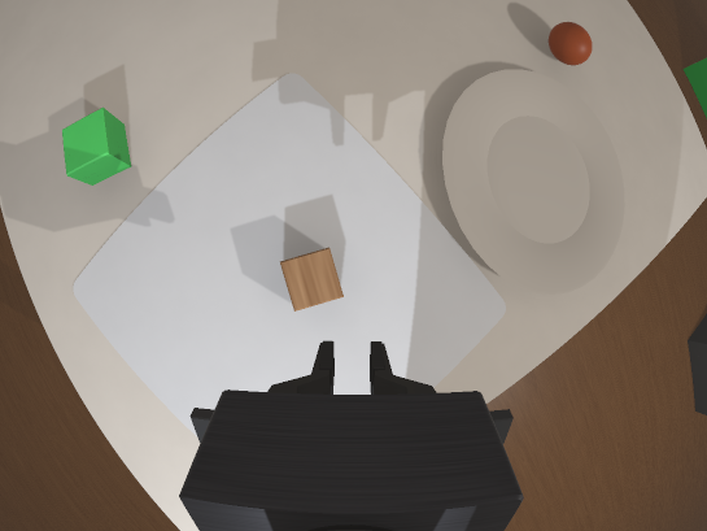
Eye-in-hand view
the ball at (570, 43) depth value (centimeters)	27.8
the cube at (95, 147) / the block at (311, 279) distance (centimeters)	20.1
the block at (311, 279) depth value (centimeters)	24.9
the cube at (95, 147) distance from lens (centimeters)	22.2
